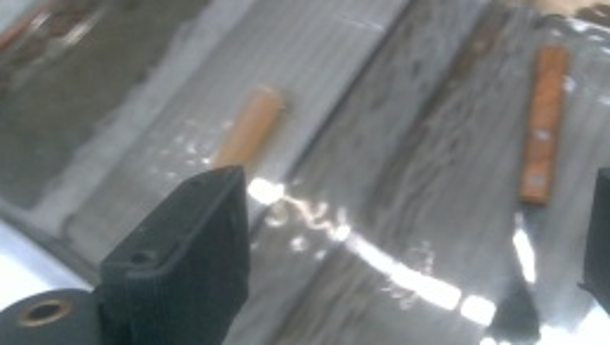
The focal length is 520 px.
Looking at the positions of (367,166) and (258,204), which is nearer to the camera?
(367,166)

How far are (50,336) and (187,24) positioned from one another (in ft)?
0.957

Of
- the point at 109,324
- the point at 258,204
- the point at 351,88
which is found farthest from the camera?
the point at 258,204

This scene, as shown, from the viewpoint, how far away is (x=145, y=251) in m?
0.071

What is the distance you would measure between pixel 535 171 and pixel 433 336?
0.093 meters

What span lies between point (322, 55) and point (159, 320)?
0.274m

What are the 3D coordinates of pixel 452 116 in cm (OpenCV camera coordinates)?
(6.7, -2.5, 22.4)

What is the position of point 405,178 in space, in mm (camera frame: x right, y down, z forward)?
(41, 2, 206)

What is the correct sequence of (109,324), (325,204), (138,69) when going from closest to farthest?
(109,324), (325,204), (138,69)

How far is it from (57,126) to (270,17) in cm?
14.9

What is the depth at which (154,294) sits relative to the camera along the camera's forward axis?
0.218 feet

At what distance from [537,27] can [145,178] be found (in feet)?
0.811

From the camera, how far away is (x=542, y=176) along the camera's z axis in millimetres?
237

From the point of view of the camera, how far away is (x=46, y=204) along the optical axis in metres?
0.324

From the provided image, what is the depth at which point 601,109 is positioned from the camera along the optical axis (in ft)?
0.831

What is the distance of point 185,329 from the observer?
0.073 metres

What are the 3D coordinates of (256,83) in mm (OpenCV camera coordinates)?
(-29, -56, 328)

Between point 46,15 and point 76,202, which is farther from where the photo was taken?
point 76,202

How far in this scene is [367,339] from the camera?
23.3 cm

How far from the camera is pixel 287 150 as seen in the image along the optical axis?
11.68 inches

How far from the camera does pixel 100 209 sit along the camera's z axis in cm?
31.2

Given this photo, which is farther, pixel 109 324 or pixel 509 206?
pixel 509 206

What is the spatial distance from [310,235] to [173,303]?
162 millimetres
